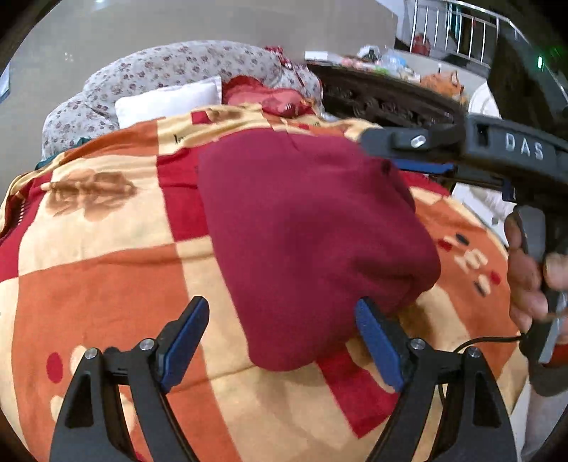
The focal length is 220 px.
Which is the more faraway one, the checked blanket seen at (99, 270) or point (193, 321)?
The checked blanket seen at (99, 270)
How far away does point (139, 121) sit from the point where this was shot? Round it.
53 cm
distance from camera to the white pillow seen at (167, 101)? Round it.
56 cm
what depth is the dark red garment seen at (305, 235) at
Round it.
14 cm
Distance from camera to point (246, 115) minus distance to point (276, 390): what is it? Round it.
33 cm
